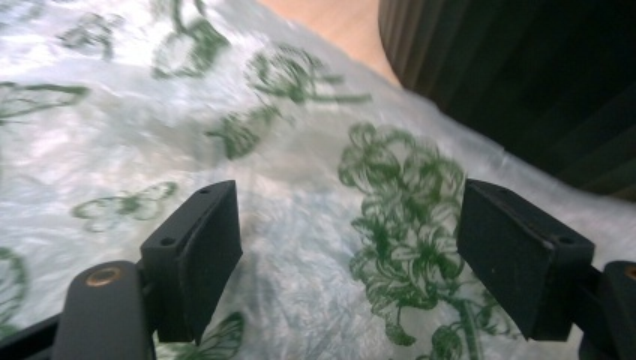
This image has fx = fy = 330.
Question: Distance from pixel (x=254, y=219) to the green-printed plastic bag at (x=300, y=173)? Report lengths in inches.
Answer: I get 1.0in.

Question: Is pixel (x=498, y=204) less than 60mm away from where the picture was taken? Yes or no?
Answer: No

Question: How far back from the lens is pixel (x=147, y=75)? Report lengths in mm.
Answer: 143mm from the camera.

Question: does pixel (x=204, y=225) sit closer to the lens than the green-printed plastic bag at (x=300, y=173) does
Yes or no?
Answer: Yes

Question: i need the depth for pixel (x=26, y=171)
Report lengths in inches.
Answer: 4.7in.

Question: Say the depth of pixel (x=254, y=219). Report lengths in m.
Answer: Somewhere near 0.116m.

